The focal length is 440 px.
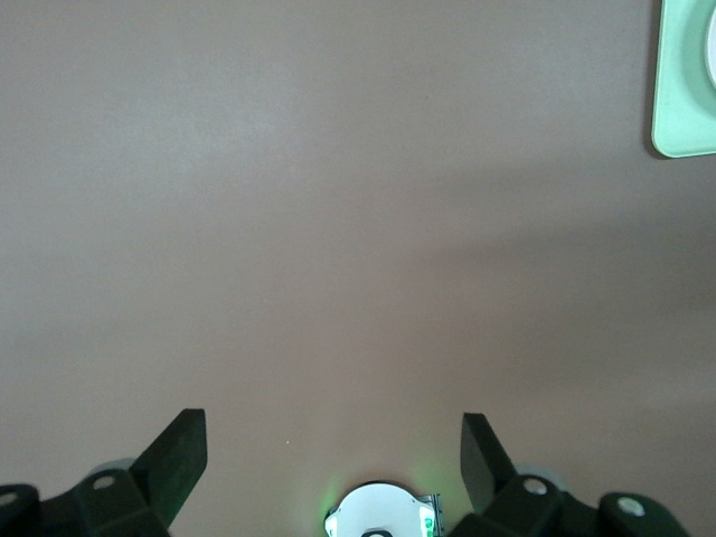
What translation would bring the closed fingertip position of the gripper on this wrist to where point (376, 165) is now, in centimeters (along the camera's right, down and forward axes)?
(3.0, -20.8, 42.0)

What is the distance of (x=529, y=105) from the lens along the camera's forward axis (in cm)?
56.2

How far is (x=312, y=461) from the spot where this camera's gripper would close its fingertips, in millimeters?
609

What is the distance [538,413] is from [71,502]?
70.2cm

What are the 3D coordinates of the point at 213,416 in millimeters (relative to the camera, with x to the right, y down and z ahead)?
(-238, 230, 693)

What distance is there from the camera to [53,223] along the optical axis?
0.608m

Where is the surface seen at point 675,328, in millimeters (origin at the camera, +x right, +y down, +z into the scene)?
(471, 83, 646)

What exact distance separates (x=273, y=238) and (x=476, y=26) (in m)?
0.380

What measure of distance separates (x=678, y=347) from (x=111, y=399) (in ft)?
2.910

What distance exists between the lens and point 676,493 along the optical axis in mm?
726

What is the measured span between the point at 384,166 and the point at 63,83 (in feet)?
1.414

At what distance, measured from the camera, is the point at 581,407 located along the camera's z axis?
2.242ft

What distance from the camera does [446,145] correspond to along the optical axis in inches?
22.70

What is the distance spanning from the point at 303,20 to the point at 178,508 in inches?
22.09

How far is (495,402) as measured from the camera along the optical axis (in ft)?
2.236

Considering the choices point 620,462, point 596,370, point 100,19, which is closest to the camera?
point 100,19

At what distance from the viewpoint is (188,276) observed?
0.628 m

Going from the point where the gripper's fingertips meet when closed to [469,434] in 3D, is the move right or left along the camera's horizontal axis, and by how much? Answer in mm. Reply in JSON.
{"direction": "right", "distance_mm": 45}

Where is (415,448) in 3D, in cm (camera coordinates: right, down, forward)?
(8.8, 28.5, 70.6)

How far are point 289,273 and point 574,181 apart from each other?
0.416 meters

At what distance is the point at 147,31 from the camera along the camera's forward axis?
54.1 centimetres

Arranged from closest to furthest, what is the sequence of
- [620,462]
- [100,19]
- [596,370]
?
[100,19] < [596,370] < [620,462]

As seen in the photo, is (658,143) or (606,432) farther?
(606,432)

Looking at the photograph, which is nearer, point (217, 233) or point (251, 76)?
point (251, 76)

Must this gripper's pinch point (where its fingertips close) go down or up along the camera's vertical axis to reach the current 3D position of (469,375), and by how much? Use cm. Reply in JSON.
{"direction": "down", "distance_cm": 9.5}

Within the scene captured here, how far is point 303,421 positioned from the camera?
0.693m

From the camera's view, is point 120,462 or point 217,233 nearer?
point 217,233
